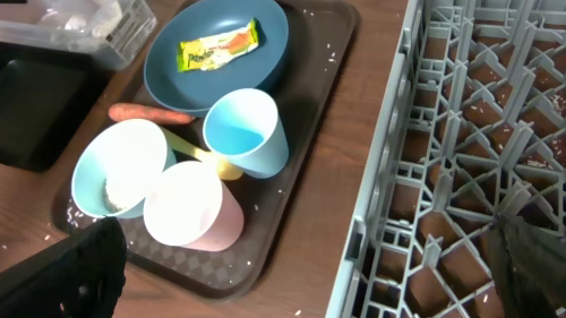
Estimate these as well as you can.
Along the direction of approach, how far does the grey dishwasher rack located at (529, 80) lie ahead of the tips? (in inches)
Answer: 8.9 in.
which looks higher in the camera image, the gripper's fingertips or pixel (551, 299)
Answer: The gripper's fingertips.
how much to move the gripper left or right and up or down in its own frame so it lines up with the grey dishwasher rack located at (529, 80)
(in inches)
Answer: Right by 7.7 in and down by 1.3 in.
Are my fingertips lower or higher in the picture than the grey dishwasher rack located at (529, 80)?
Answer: Lower.
